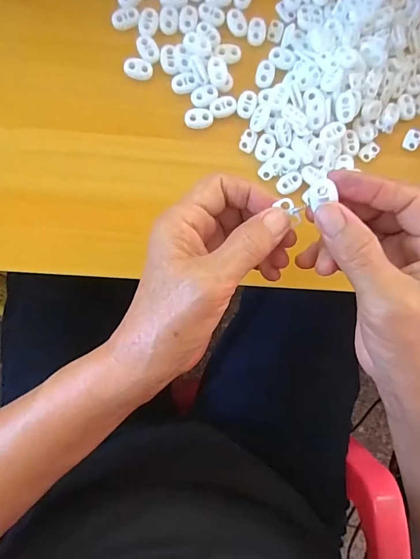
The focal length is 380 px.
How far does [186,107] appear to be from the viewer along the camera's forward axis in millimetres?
311

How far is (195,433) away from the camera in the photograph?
15.74 inches

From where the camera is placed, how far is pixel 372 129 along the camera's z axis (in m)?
0.326

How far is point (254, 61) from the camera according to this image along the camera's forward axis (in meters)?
0.317

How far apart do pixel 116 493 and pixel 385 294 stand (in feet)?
0.865

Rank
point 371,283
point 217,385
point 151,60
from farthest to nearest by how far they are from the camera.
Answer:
point 217,385 → point 151,60 → point 371,283

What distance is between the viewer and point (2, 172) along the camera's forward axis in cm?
29.2

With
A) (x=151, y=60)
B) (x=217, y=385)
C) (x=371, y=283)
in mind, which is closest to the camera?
(x=371, y=283)

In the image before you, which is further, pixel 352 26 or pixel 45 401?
pixel 352 26

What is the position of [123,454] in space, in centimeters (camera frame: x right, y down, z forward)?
(-8.3, 16.7, 36.5)

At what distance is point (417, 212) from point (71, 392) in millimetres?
215

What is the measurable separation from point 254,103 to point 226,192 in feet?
0.422

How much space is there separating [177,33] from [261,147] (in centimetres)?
11.3

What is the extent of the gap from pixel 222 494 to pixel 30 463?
180 mm

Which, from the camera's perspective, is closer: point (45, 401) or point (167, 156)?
point (45, 401)

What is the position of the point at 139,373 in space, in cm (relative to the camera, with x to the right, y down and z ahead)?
(-3.8, 5.1, 21.1)

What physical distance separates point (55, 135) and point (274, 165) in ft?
0.581

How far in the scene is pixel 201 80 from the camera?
1.009 ft

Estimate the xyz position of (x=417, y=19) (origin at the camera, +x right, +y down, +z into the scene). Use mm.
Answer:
(180, -225, 333)

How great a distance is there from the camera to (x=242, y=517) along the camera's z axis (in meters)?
0.307

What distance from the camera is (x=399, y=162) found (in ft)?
1.090

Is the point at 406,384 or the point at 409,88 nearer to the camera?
the point at 406,384

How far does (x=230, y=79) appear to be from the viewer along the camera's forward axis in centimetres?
31.0
